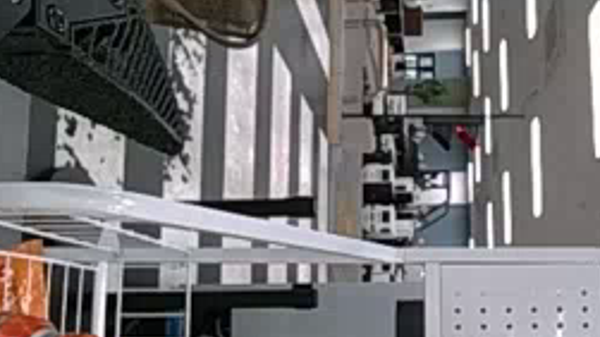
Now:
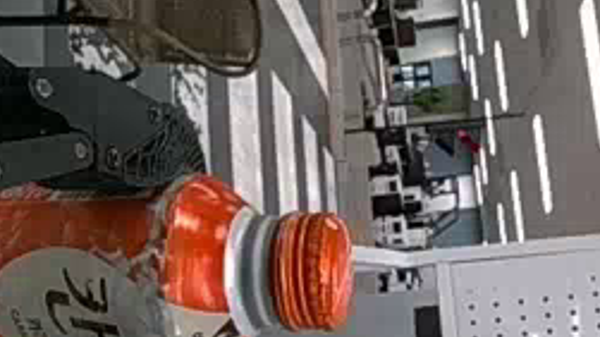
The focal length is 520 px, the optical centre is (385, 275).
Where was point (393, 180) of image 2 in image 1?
[386, 169]
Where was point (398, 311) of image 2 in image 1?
[379, 303]
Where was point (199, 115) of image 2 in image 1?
[195, 83]
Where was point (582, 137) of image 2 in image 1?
[578, 144]
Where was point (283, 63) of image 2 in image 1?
[286, 40]
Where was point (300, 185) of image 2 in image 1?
[292, 165]
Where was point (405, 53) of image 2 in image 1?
[410, 42]
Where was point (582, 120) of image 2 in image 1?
[579, 128]
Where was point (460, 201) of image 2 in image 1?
[451, 197]
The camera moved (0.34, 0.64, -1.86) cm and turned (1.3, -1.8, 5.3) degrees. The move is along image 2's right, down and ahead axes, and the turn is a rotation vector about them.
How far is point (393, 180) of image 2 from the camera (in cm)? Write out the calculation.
In image 1: (386, 169)
Lens distortion: small
With the camera's turn undone = (386, 169) rotated by (-1.3, 1.8, -5.3) degrees = (393, 181)
Disparity in y = 181 − 180 = 1 px, too small to triangulate
Estimated depth ≈ 789.6 cm
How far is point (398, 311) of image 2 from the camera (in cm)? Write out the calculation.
In image 1: (379, 303)
Lens distortion: small
With the camera's turn undone = (379, 303) rotated by (-1.3, 1.8, -5.3) degrees = (398, 315)
Disparity in y = 315 − 311 = 4 px, too small to triangulate
Estimated depth ≈ 215.5 cm
